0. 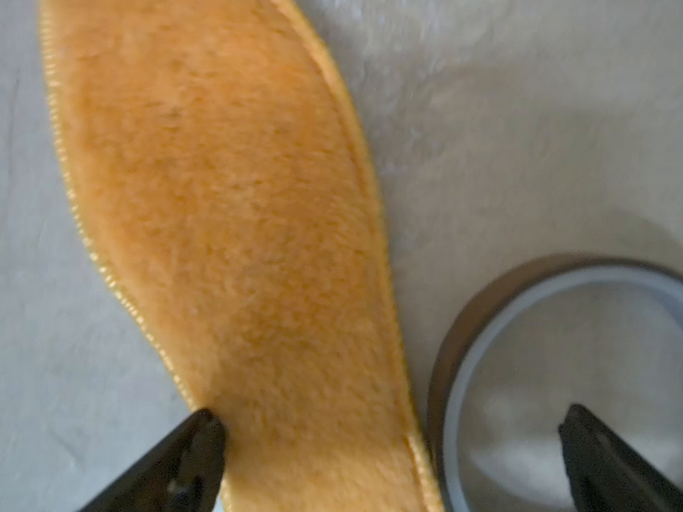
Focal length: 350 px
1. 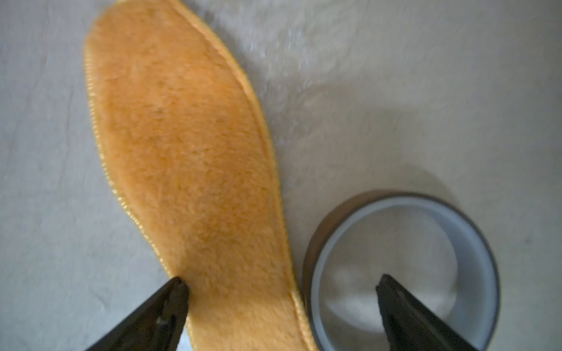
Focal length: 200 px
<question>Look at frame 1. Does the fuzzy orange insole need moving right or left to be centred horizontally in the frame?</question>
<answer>Right.</answer>
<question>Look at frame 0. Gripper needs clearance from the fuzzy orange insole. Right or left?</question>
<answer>Right.</answer>
